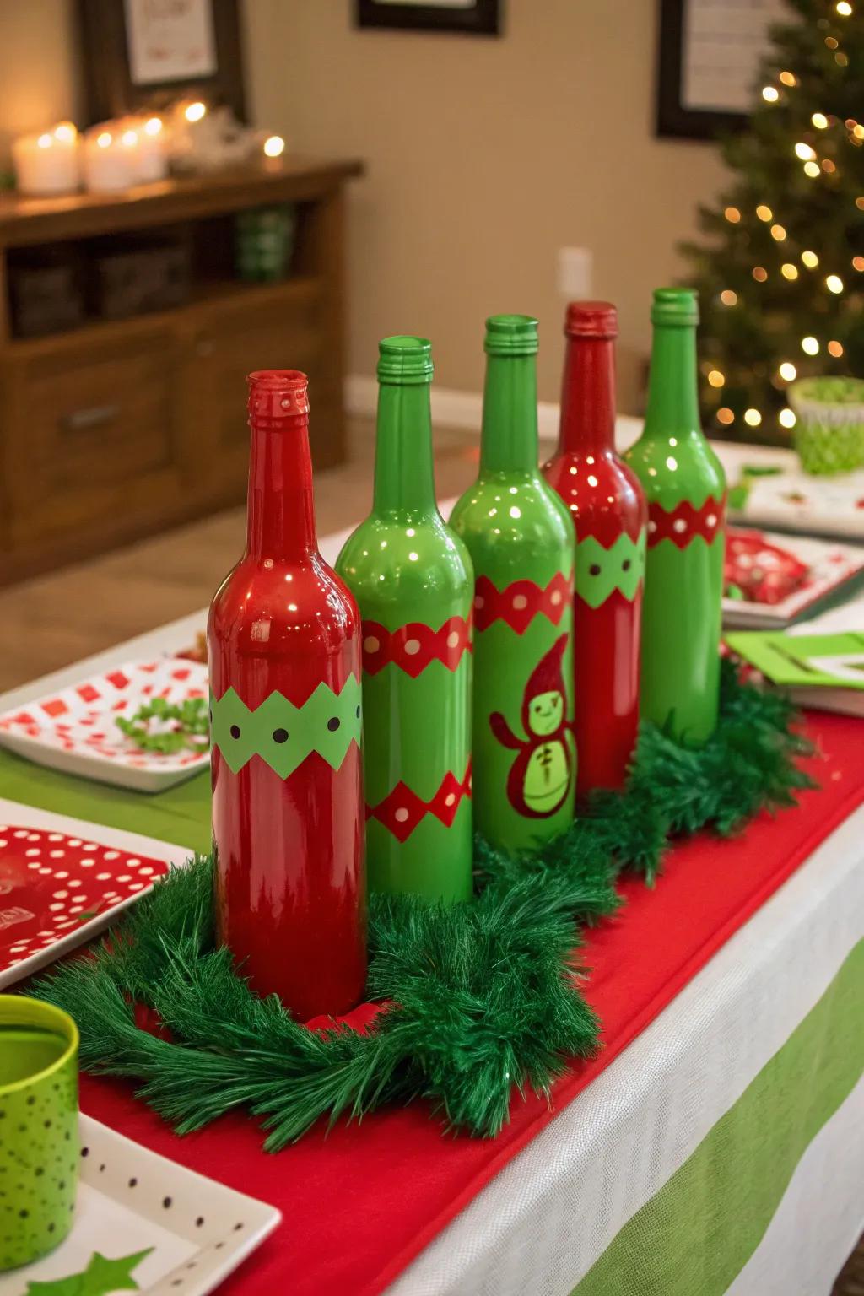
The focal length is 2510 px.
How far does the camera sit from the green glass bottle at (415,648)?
4.0 ft
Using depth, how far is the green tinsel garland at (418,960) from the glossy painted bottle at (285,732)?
0.5 ft
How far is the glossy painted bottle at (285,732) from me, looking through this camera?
3.8 ft
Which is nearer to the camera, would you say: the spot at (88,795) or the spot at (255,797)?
the spot at (255,797)
